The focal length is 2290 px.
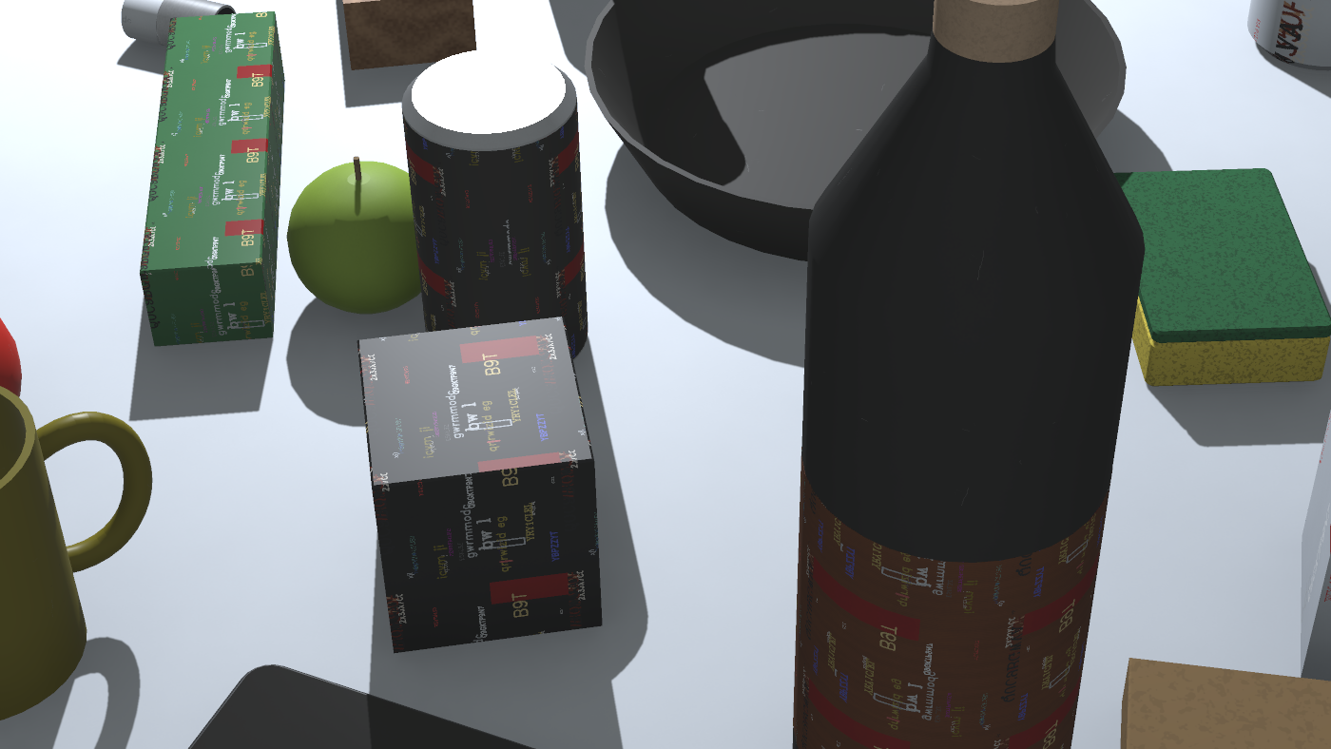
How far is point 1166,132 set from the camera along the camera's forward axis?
1048 mm

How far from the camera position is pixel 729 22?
1.104 meters

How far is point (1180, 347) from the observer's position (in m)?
0.897

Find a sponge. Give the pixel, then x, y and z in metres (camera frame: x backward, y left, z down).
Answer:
(1223,281), at (-0.915, -0.223, -0.037)

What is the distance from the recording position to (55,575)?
778 millimetres

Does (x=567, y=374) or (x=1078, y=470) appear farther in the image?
(x=567, y=374)

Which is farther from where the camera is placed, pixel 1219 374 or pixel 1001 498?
pixel 1219 374

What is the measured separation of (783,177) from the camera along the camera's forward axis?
101.9 cm

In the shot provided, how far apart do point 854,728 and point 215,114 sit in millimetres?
465

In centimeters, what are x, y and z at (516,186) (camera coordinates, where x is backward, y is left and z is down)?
(-85.1, 5.5, -7.0)

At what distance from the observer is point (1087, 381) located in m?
0.589

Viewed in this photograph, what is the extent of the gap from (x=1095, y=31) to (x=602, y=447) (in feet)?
1.062

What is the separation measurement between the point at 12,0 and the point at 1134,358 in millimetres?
595

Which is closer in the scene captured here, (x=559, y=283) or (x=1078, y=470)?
(x=1078, y=470)

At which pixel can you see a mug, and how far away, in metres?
(41, 552), 0.765 metres

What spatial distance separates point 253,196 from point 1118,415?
45.2cm

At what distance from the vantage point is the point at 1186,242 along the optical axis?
93.6 centimetres

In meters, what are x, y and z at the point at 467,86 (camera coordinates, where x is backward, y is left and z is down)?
(-0.863, 0.075, -0.108)

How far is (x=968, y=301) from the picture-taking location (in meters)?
0.567
